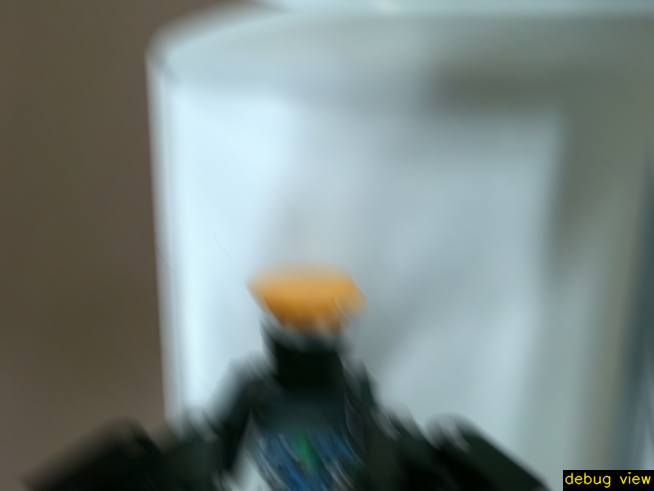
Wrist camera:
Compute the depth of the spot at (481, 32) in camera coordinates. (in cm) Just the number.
13.9
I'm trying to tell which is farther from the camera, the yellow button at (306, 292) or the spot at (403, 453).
yellow button at (306, 292)
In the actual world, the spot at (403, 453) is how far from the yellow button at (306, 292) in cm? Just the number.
5.8
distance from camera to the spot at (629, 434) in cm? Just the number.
18.6
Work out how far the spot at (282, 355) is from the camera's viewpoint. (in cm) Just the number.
13.6
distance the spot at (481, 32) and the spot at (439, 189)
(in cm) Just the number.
5.7
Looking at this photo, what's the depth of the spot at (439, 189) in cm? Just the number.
15.6
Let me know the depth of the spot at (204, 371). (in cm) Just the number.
16.9
